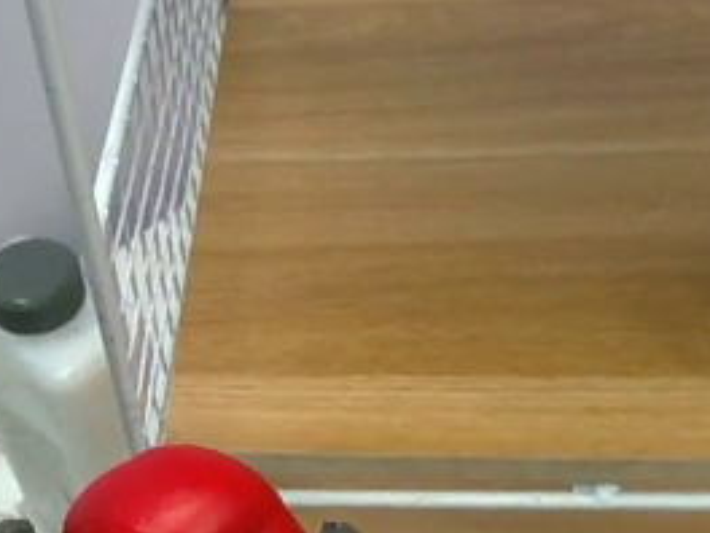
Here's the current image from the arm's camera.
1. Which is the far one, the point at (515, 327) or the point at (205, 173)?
Of the point at (515, 327) and the point at (205, 173), the camera is farther from the point at (205, 173).
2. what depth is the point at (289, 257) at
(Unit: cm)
The distance from the camera to the point at (289, 257) is 26.7 centimeters.
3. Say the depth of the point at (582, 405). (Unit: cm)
The point at (582, 405) lies at roughly 23.4 centimeters from the camera.
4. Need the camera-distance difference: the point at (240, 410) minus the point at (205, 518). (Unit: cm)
The front-to-back separation from the point at (205, 518) back to the point at (240, 410) is 10.9 centimeters.
